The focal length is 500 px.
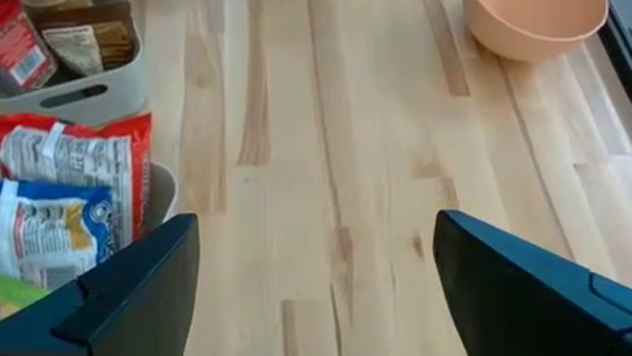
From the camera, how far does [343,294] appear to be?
0.440 m

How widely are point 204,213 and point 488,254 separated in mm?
384

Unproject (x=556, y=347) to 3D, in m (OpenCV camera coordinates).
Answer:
(0.035, 0.025, 0.077)

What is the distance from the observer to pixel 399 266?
459 millimetres

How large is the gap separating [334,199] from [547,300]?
0.401 meters

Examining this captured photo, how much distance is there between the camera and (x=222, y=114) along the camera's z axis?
0.504 m

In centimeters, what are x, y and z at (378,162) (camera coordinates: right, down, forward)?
(6.0, -1.6, 50.3)

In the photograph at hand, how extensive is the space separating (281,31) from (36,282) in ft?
1.187

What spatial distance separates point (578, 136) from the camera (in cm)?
55.1

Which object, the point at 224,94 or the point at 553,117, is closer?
the point at 224,94

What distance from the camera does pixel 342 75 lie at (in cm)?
54.5

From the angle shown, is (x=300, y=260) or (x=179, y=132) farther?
(x=179, y=132)

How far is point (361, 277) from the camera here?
1.474 feet

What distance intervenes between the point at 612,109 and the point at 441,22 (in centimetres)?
20.9

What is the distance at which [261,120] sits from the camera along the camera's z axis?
506mm

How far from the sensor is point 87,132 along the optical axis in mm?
358

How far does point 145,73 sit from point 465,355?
1.312 feet

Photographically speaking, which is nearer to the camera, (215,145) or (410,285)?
(410,285)

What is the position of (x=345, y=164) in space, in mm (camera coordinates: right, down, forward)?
(27, -14, 497)

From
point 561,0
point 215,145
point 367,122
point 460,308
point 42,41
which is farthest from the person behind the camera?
point 561,0

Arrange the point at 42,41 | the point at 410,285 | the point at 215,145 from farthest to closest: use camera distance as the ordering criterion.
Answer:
the point at 215,145 > the point at 410,285 > the point at 42,41

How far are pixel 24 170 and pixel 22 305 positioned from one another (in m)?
0.107

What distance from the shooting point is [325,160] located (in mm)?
495
